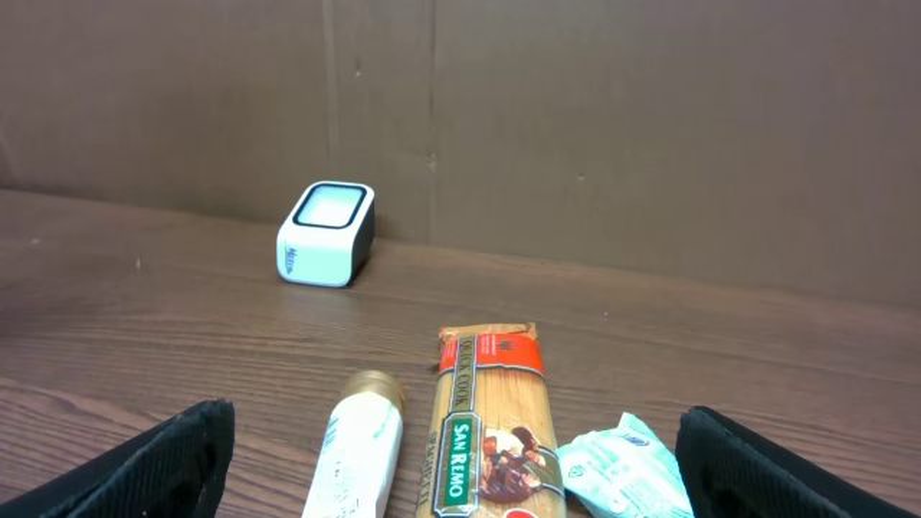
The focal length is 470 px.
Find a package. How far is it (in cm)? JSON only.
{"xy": [491, 466], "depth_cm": 26.5}
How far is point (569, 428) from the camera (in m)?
0.351
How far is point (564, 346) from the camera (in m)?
0.448
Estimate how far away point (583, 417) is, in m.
0.362
